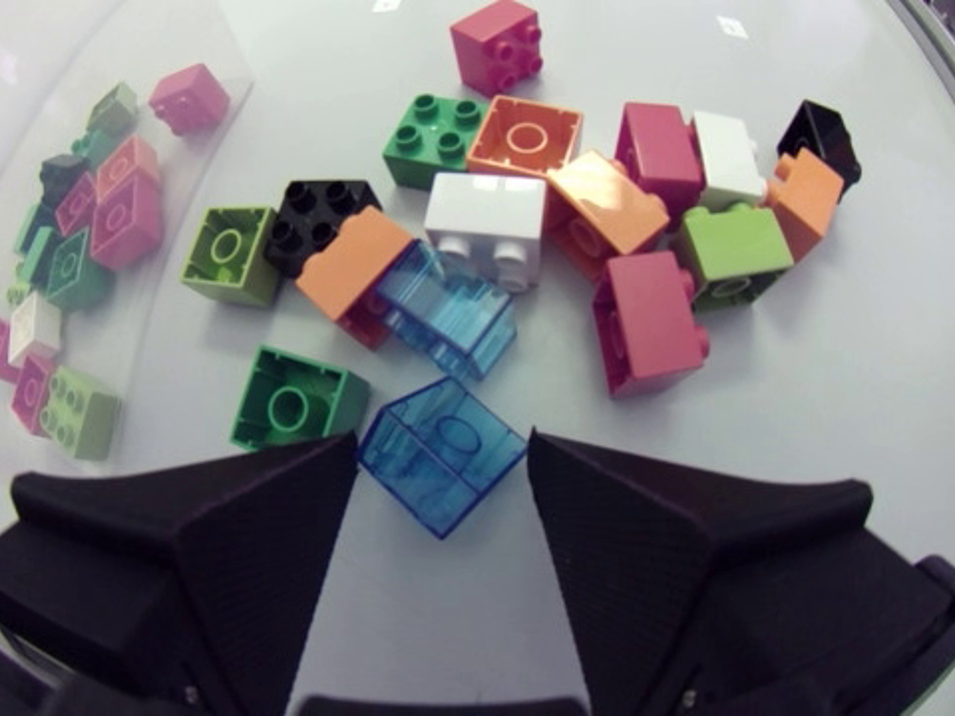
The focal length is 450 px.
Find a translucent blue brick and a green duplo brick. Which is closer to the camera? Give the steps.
Translucent blue brick: pixel (448, 317), depth ≈ 11.3 cm
Green duplo brick: pixel (434, 132), depth ≈ 14.8 cm
Compare the depths: 11.3 < 14.8
Closer: translucent blue brick
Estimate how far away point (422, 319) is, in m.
0.11
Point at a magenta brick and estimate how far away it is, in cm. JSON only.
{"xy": [496, 32], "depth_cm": 14.4}
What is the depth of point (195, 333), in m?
0.16
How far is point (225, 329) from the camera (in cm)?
16.1
